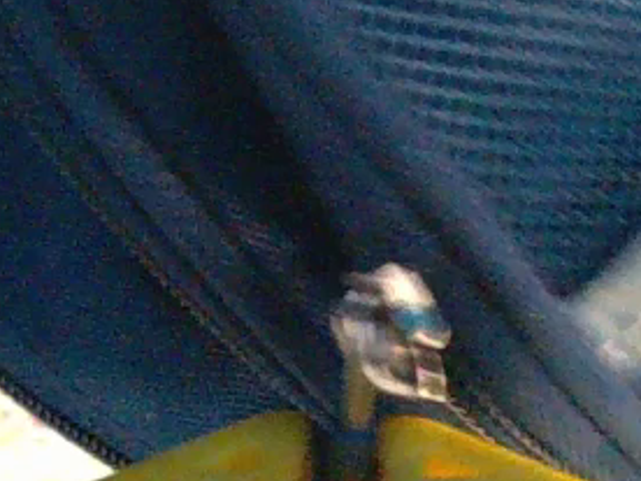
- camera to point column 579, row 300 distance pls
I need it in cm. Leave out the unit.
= 8.5
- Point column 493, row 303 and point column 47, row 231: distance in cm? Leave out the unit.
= 6.0
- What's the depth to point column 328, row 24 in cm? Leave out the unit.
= 7.4
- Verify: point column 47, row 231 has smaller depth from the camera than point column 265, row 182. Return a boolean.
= false
